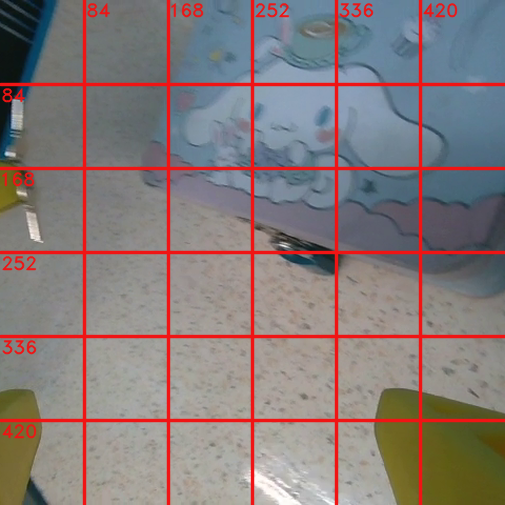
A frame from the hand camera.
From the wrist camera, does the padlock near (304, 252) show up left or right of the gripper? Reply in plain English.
I'm going with right.
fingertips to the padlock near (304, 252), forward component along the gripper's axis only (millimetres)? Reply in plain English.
Close to 111mm.
